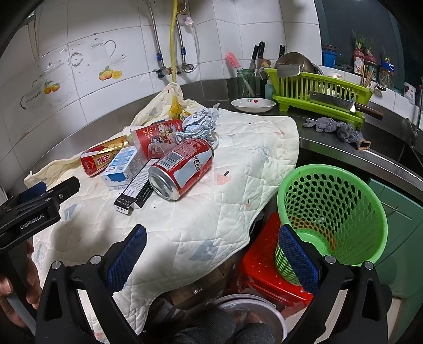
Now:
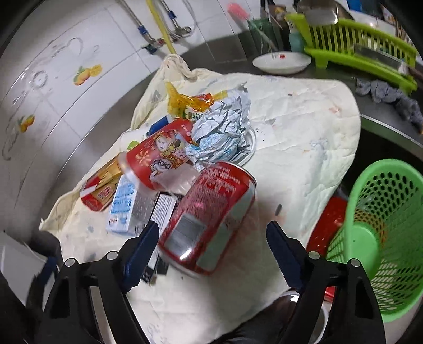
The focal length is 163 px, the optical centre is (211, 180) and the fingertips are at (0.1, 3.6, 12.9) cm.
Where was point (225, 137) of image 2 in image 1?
[201, 127]
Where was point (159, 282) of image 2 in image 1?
[135, 212]
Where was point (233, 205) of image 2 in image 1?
[200, 153]
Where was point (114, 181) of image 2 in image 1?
[114, 152]
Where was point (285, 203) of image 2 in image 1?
[231, 171]
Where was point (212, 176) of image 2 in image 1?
[190, 140]
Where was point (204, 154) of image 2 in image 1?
[187, 135]
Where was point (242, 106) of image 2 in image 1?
[213, 115]
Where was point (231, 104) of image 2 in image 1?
[208, 112]
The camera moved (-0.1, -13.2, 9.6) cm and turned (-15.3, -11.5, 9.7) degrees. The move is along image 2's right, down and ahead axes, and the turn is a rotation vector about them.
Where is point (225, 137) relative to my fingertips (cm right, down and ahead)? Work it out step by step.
Same point in image 1: (201, 127)
Lens distortion: small
With the camera's turn undone = (201, 127) rotated by (15.3, 11.5, -9.7) degrees = (221, 73)
Shift in y = 73 - 137 = -64 px
Pixels from centre = 73 - 180 = -107 px
Depth = (focal length * move down - pixels from centre * move ahead) / shift = (163 * (-13.2) - (-107) * 9.6) / (-64) = (-2151.6 - (-1027.2)) / (-64) = -1124.4 / (-64) = 17.6 cm
Right of the camera = (x - centre x) * depth / focal length = (225 - 211) * 17.6 / 163 = 1.5 cm
Down from the camera = (y - centre y) * depth / focal length = (137 - 180) * 17.6 / 163 = -4.6 cm
Offset = (right, down, depth) - fingertips = (1.5, -4.6, 17.6) - (0.1, 3.6, 12.9) = (1.4, -8.2, 4.7) cm
Is that point where the fingertips would close? no
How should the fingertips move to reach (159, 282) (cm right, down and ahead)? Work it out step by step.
Same point in image 1: (135, 212)
Lens distortion: too large to triangulate
Depth: about 17.5 cm
Right of the camera: about -6.7 cm
Down from the camera: about 13.5 cm
Offset = (right, down, depth) - fingertips = (-6.7, 13.5, 17.5) - (0.1, 3.6, 12.9) = (-6.8, 9.9, 4.6) cm
Is that point where the fingertips would close? no
